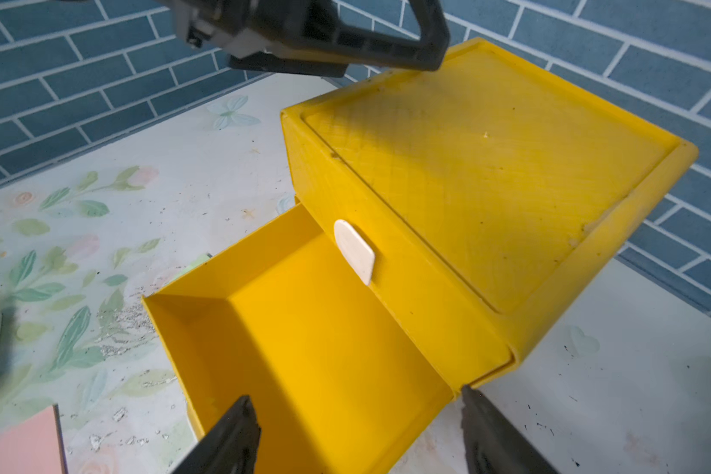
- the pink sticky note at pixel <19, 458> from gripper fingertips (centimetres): 37.2
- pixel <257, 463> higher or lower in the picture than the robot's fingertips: lower
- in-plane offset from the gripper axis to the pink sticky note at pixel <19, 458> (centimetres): left by 30.4, down by 19.5
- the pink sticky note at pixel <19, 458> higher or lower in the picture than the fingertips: lower
